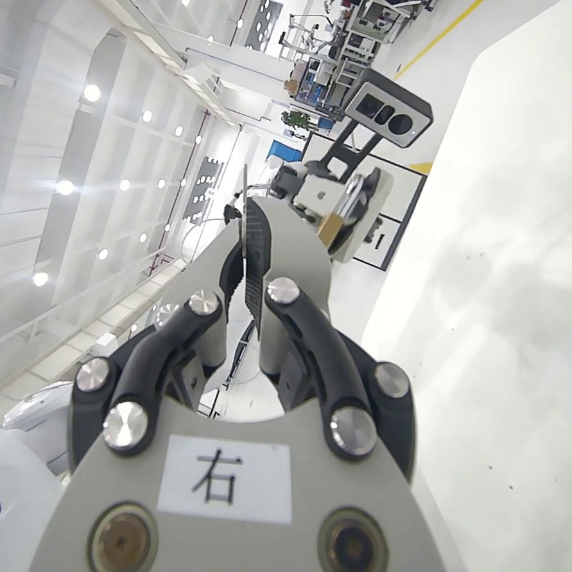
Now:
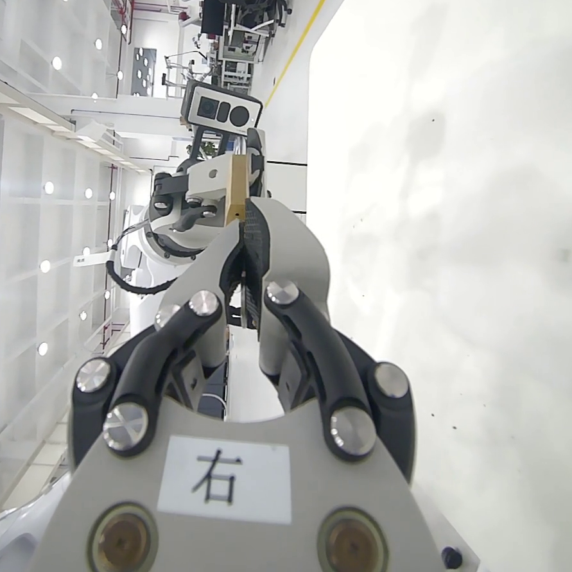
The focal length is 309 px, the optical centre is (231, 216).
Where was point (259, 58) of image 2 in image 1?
[390, 39]
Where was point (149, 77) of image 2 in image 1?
[267, 32]
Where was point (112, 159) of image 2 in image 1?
[208, 105]
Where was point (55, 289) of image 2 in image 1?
[125, 210]
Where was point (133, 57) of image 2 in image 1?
[258, 8]
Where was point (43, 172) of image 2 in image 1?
[146, 100]
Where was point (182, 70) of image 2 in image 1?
[303, 33]
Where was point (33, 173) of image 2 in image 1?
[138, 98]
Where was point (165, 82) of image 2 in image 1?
[282, 41]
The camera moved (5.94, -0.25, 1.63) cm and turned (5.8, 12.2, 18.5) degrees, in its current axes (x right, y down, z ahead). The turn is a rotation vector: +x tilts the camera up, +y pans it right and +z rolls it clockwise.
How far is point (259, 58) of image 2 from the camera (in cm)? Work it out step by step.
In image 1: (390, 39)
Lens distortion: small
Without the rotation = (390, 39) rotated by (-5.8, -12.2, -18.5) degrees = (258, 61)
Shift in y = 61 − 58 = 3 px, too small to triangulate
Depth ≈ 545.9 cm
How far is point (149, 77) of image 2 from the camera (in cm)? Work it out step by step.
In image 1: (267, 32)
Lens distortion: small
Without the rotation = (267, 32) rotated by (-5.8, -12.2, -18.5) degrees = (149, 78)
Shift in y = 78 − 77 = 1 px, too small to triangulate
Depth ≈ 656.0 cm
